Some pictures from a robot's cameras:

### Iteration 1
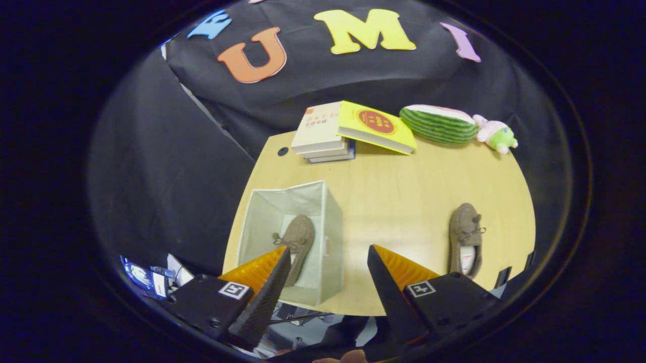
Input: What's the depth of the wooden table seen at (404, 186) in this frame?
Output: I'd estimate 44.4 cm.

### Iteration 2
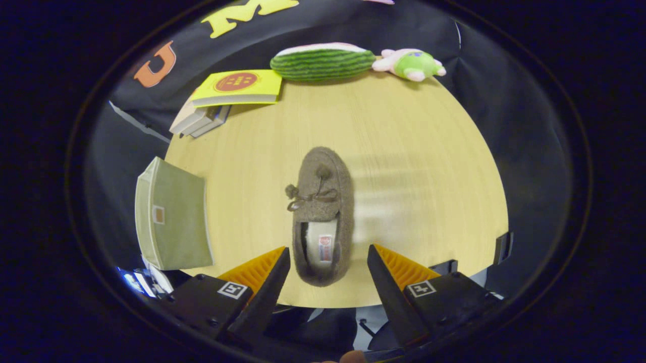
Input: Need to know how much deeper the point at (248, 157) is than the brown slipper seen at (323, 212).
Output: 14.8 cm.
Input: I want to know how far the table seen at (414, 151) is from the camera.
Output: Approximately 25.8 cm.
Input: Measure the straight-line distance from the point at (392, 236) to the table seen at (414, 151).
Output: approx 17.0 cm

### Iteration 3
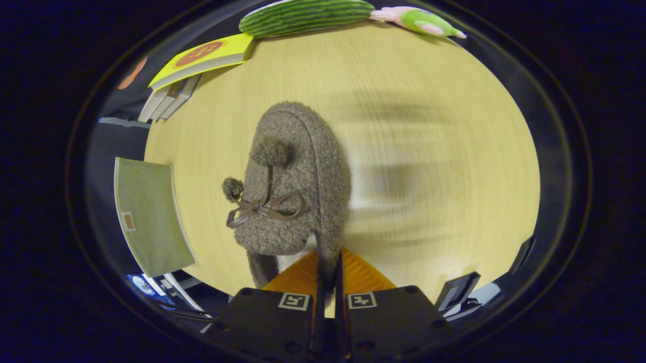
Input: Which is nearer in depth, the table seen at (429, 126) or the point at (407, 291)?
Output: The point at (407, 291) is closest.

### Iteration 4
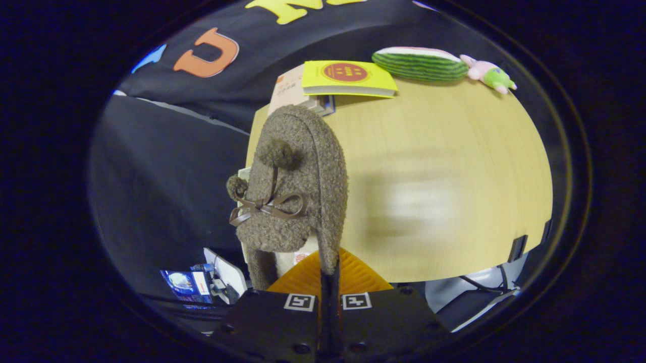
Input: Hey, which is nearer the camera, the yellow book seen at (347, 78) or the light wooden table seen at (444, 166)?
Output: The light wooden table is nearer the lens.
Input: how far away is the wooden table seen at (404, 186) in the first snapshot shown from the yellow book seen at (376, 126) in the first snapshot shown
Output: Roughly 23.0 cm.
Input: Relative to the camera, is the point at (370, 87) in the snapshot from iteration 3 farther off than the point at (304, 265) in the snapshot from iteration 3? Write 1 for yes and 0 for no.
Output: 1

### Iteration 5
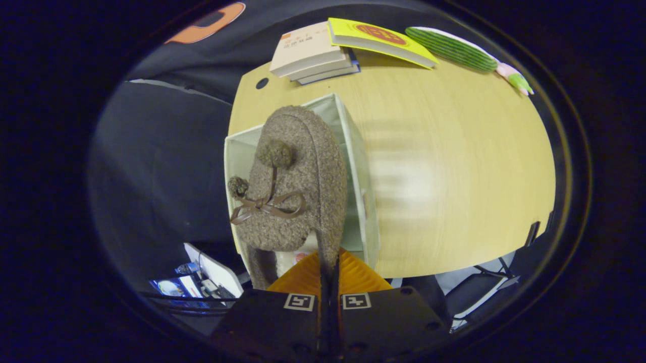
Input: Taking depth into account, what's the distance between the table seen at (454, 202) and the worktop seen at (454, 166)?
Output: Just about 8.2 cm.
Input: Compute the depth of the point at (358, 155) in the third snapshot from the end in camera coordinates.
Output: It's roughly 15.7 cm from the lens.
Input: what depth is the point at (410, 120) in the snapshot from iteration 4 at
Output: Estimated at 35.3 cm.
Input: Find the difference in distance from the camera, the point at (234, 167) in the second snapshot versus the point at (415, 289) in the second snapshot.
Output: Approximately 28.4 cm.
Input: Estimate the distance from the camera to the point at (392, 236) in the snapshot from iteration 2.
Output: 23.7 cm, roughly.
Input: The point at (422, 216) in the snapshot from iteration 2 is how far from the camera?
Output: Maybe 23.1 cm.
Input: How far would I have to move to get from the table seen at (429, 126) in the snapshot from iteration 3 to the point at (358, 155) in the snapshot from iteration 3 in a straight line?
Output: It comes to 8.3 cm.
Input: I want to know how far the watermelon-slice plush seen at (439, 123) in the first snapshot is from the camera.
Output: Around 39.0 cm.
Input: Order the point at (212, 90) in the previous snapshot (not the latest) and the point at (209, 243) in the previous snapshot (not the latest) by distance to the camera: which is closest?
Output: It looks like the point at (212, 90) in the previous snapshot (not the latest) is nearer.
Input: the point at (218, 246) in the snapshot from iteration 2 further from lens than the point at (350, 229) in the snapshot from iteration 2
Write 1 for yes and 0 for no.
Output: 1
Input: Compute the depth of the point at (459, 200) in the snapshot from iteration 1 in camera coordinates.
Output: Estimated at 35.6 cm.
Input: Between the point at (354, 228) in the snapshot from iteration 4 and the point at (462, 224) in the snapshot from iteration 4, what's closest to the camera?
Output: Pretty sure it's the point at (462, 224) in the snapshot from iteration 4.
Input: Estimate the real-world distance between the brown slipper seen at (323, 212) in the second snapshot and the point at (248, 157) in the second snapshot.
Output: About 25.9 cm apart.
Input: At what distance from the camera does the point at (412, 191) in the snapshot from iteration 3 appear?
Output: Roughly 14.4 cm.
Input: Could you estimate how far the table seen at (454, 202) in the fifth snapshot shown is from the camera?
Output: Somewhere near 26.1 cm.
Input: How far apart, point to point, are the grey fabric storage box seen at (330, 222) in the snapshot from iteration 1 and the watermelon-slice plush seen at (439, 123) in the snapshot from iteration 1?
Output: Close to 45.9 cm.
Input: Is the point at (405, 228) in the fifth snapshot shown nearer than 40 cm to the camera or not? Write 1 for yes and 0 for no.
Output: 1
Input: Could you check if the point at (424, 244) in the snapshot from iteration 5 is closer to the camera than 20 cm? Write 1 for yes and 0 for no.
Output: 0
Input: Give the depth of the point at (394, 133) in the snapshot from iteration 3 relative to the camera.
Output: 14.5 cm or so.
